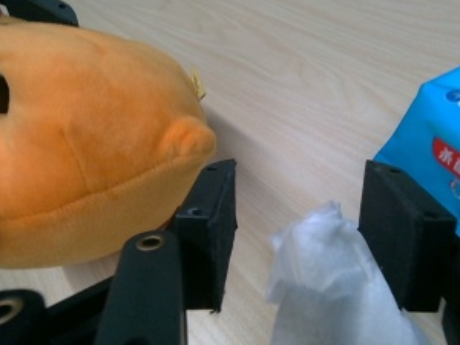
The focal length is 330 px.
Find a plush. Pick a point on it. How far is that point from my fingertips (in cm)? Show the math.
Where the fingertips would meet: pixel (292, 180), depth ≈ 11.2 cm
Plush: pixel (71, 170), depth ≈ 12.7 cm
Ahead = object depth − fingertip depth = 12.7 − 11.2 = 1.5 cm
Right of the fingertips ≈ -8.3 cm
Down from the fingertips ≈ -0.3 cm
Straight-line distance = √(ahead² + right² + down²) = √(1.5² + (-8.3)² + (-0.3)²) = 8.4 cm
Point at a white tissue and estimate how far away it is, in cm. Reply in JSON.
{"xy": [328, 290], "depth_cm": 12.1}
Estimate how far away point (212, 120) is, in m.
0.243
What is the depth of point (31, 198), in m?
0.122
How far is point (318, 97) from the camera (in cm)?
23.9
